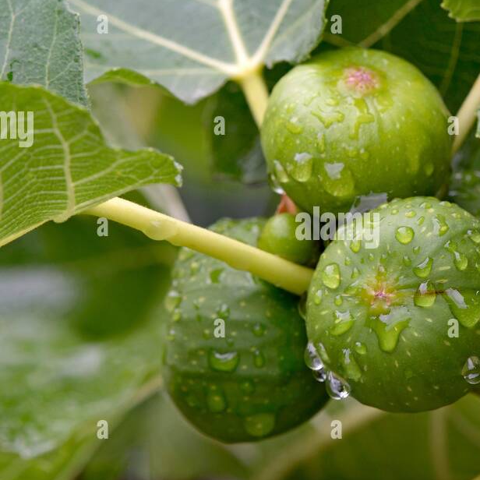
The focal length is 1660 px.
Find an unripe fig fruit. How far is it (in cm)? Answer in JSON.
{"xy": [235, 349], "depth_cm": 31.6}
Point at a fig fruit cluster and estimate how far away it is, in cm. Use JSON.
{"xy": [366, 260], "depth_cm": 28.7}
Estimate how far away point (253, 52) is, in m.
0.354
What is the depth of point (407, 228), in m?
0.287
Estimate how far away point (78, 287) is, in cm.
46.8
